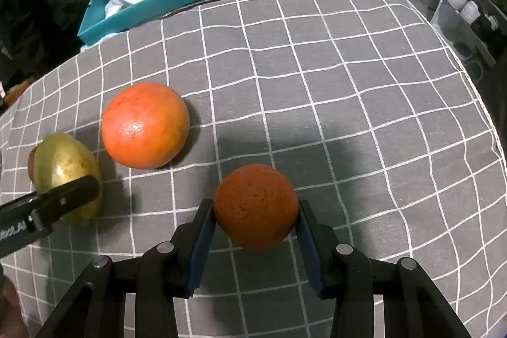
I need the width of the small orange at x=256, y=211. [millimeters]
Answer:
approximately 40 millimeters
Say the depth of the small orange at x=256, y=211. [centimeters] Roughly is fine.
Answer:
approximately 10 centimeters
